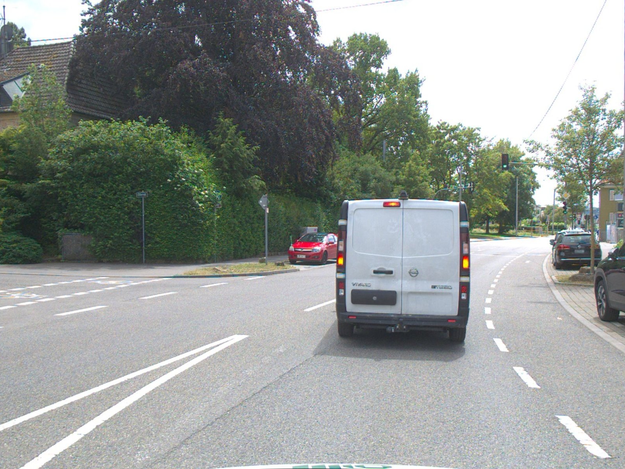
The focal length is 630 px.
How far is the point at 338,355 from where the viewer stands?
26.0 feet

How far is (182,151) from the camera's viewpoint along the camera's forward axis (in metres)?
28.3

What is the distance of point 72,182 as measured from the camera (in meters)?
25.0

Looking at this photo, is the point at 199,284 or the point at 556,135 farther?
the point at 556,135

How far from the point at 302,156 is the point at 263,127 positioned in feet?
14.7

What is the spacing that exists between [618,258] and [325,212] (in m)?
30.4

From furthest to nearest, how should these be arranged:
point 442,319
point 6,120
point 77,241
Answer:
point 6,120 → point 77,241 → point 442,319

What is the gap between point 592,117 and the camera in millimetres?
20317

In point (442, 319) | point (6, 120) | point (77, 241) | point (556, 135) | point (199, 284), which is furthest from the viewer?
point (6, 120)

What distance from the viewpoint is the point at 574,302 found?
46.0 feet

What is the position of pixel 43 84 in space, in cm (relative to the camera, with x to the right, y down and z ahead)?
(-1446, -769, 3375)

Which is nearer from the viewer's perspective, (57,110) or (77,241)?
(77,241)

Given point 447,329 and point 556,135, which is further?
point 556,135

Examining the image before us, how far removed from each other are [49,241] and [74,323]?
17160mm

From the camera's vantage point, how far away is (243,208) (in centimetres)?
3059

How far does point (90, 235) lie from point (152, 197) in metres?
2.86

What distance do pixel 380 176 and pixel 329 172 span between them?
513 centimetres

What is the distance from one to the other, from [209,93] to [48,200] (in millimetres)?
10014

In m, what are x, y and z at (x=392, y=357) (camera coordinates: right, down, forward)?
(0.99, 1.45, 7.83)

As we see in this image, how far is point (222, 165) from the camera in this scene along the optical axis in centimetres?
3246

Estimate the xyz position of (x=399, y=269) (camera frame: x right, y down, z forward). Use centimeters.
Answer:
(115, 43, 835)

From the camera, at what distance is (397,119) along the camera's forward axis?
59050 mm

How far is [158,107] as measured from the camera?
32444 millimetres
